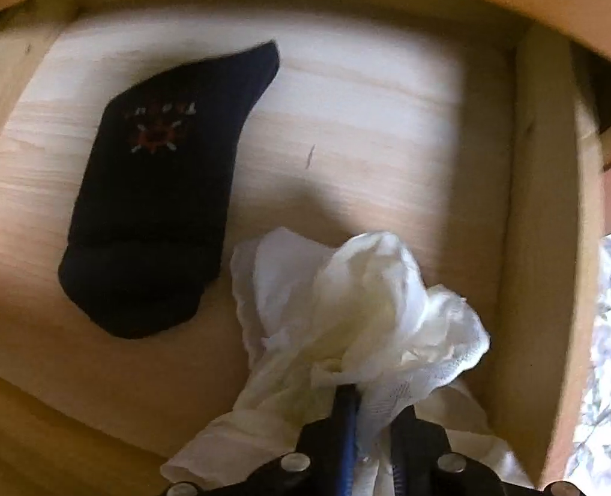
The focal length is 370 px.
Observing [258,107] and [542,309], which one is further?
[258,107]

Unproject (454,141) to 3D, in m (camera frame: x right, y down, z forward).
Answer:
(0.074, -0.057, 0.173)

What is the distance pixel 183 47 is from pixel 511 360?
24.5 cm

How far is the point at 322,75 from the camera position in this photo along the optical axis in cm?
18.6

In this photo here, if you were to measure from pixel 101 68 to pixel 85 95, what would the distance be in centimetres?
2.3

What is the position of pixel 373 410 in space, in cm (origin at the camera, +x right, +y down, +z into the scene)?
(1.9, 4.8, 9.9)

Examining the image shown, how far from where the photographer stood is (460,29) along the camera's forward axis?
195 mm

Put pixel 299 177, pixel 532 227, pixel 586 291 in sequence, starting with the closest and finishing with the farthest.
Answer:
pixel 586 291 < pixel 532 227 < pixel 299 177

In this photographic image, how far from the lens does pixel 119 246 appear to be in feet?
0.526

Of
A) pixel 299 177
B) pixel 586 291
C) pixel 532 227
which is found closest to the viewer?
pixel 586 291

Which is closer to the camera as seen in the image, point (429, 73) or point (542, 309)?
point (542, 309)

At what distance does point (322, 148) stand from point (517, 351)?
12.7cm

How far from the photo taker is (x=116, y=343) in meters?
0.160

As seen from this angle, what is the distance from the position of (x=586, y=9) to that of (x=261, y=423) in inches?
6.54

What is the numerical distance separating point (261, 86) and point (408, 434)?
0.176 m

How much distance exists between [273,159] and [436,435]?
0.138 m

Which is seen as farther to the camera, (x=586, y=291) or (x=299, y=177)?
(x=299, y=177)

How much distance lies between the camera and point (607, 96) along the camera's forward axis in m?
0.099

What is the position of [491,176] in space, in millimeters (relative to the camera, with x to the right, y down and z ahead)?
(92, -38, 166)

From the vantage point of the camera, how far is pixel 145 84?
0.598ft

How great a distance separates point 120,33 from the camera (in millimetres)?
210

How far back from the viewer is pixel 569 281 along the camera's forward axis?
9.4cm

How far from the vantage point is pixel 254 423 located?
0.373ft
